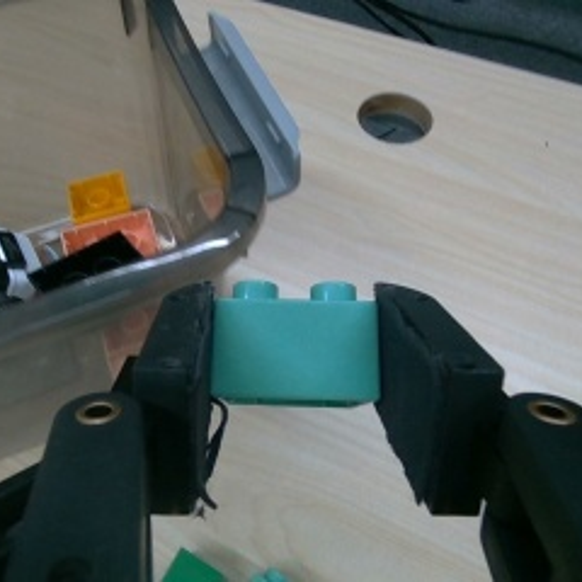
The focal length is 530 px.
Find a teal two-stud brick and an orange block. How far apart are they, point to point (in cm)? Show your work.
Teal two-stud brick: at (294, 357), depth ≈ 9.6 cm
Orange block: at (98, 195), depth ≈ 29.4 cm
Difference across the image ≈ 11.3 cm
Depth difference = 29.4 − 9.6 = 19.8 cm
Distance = √(difference across the image² + depth difference²) = √(11.3² + 19.8²) = 22.8 cm
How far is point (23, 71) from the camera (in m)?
0.241
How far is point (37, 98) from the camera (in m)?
0.254
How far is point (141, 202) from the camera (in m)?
0.318
